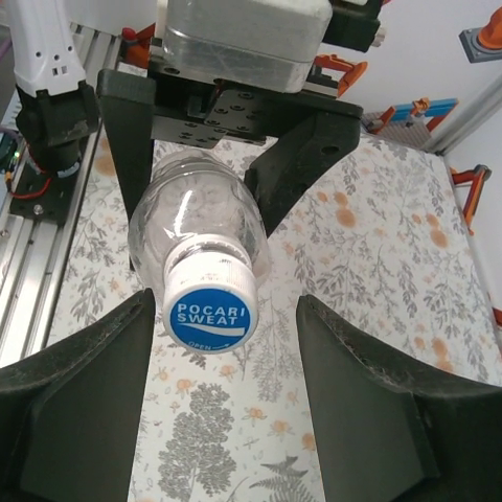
With a reach of 4 cm from the fingertips, would the gripper be unable to touch the white cap at x=210, y=298 without moving the arm? Reply YES or NO.

NO

Using the wrist camera's axes, express the position of the bottle at x=197, y=274 relative to the white cap at x=210, y=298 as left/right, up/down and forward/back distances.

left: 0.4 cm, then up: 0.7 cm, then forward: 0.1 cm

